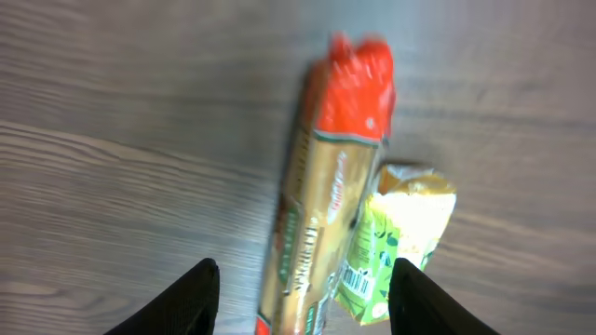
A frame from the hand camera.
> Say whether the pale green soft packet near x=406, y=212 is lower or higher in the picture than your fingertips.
Higher
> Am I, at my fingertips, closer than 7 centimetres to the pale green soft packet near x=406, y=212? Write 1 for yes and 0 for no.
0
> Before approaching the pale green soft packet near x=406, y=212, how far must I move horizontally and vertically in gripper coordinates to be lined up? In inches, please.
3.3 inches right, 2.4 inches down
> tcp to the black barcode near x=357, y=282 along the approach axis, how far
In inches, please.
About 4.4 inches
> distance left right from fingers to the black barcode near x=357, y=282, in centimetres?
4.8 centimetres right
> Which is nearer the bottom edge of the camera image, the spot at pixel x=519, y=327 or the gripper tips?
The spot at pixel x=519, y=327
